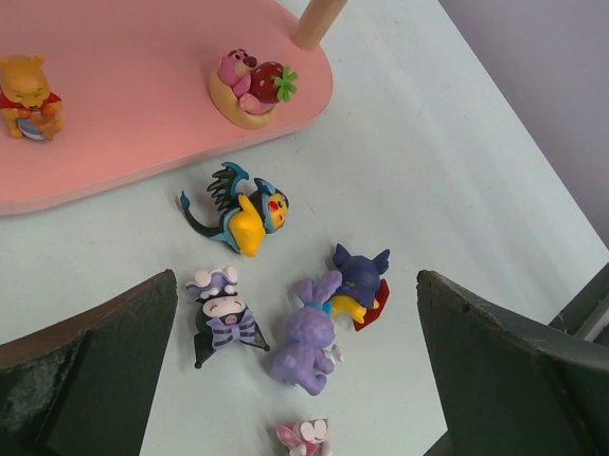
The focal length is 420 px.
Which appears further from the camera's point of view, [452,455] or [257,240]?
[452,455]

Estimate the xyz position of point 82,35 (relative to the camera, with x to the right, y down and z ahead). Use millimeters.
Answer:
(-165, -143, 302)

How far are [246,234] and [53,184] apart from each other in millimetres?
126

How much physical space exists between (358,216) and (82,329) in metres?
0.332

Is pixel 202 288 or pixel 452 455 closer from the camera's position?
pixel 202 288

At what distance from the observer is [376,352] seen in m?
0.346

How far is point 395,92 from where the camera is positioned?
1.760 feet

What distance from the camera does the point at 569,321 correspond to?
512 mm

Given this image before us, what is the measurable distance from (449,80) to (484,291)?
1.116 feet

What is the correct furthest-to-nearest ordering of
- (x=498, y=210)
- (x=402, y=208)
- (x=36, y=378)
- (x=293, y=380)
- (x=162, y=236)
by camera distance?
(x=498, y=210) > (x=402, y=208) > (x=162, y=236) > (x=293, y=380) > (x=36, y=378)

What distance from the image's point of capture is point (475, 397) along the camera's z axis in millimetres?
101

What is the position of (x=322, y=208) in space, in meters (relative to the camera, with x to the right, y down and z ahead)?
(0.017, -0.018, 0.386)

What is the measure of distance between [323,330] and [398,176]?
0.783ft

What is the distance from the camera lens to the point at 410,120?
1.722 ft

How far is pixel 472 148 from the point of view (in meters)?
0.573

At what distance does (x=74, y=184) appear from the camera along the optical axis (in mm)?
257

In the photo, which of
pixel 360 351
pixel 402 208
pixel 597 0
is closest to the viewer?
pixel 360 351

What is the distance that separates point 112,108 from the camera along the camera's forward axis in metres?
0.290

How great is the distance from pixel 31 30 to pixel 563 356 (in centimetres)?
35.4

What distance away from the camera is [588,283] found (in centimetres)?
57.6

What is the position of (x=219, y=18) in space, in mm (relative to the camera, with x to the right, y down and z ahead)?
(-79, -196, 386)

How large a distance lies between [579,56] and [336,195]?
559 mm

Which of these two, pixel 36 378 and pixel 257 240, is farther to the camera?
pixel 257 240
